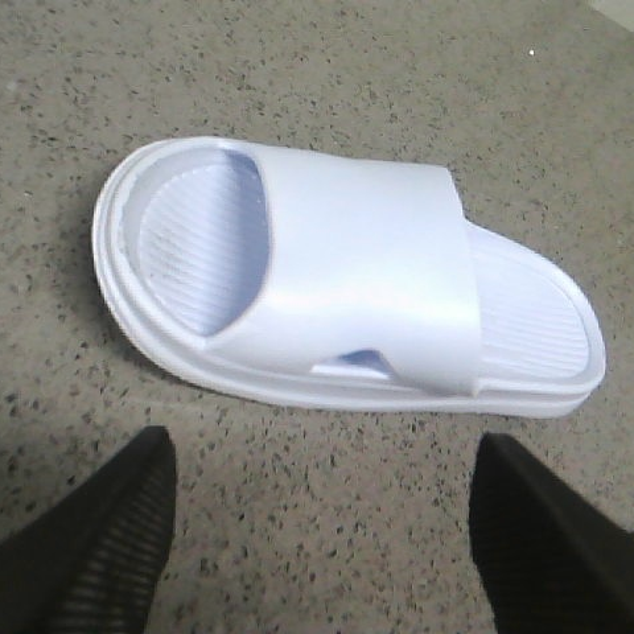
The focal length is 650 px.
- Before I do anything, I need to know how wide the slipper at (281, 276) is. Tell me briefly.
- Around 9.4 cm, I'd say.
